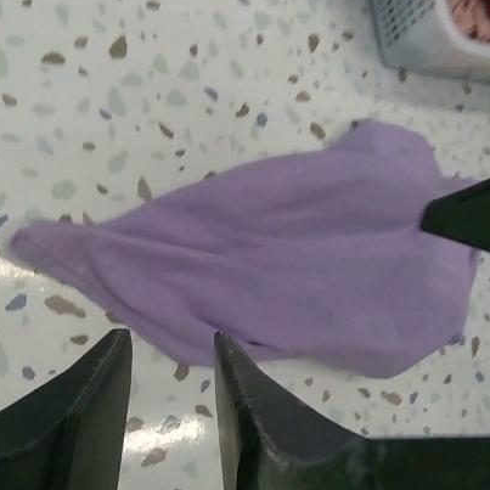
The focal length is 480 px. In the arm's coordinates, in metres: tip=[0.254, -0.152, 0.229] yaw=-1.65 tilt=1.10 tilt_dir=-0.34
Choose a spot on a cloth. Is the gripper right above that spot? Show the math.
Cloth: pixel (299, 254)
Going straight down, the gripper lands at: (47, 349)
Gap right in the image ≈ 0.216 m
Gap up in the image ≈ 0.086 m
Image right, in the arm's axes = (cos(yaw), sin(yaw)) = (cos(-1.65), sin(-1.65)) = (-0.079, -0.997)
Image up, in the arm's axes = (-sin(yaw), cos(yaw)) = (0.997, -0.079)
Move = gap right · image right + gap up · image up = 0.216 · (-0.079, -0.997) + 0.086 · (0.997, -0.079) = (0.069, -0.222) m
New position = tip + move = (0.254, -0.152) + (0.069, -0.222) = (0.323, -0.374) m
Distance to move = √(0.069² + (-0.222)²) = 0.232 m
Lined up (within 0.02 m)? 0.232 ≥ 0.02, so no
